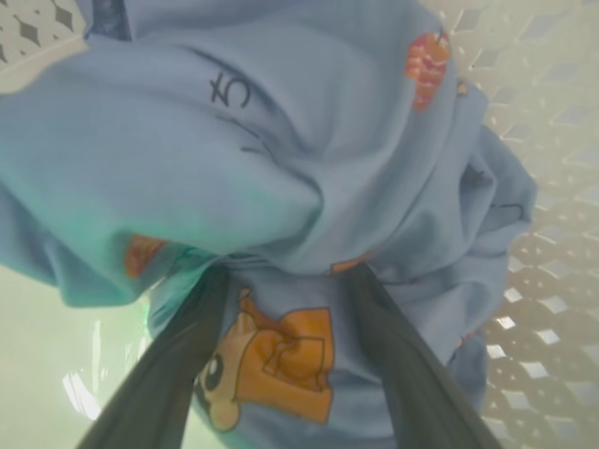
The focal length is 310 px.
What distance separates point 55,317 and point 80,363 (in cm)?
2.1

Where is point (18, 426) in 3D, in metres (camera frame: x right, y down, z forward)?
(-0.111, 0.080, 0.115)

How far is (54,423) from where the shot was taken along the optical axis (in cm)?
11.9

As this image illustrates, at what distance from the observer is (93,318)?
12.4 cm

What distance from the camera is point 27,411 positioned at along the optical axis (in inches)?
4.55

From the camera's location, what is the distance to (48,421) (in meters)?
0.12

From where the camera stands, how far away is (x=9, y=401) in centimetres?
11.4

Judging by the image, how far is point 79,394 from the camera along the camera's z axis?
0.398 ft

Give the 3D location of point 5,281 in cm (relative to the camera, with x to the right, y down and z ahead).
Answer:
(-11.3, 2.2, 11.3)

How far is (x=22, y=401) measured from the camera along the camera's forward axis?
0.378 feet

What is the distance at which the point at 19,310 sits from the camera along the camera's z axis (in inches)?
4.49

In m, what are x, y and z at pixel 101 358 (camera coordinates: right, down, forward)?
(-0.081, 0.055, 0.124)

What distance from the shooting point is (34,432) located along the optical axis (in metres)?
0.12
